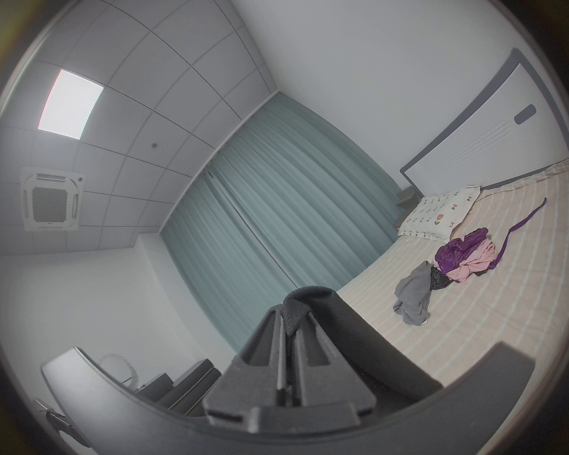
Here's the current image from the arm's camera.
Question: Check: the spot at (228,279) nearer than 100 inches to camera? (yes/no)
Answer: Yes.

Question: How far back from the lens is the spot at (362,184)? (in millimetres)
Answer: Roughly 1621 millimetres from the viewpoint.

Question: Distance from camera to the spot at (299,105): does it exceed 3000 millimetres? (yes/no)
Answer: No.

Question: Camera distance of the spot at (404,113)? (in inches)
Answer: 28 inches or so.

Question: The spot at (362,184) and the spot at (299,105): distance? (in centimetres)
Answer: roughly 142 centimetres

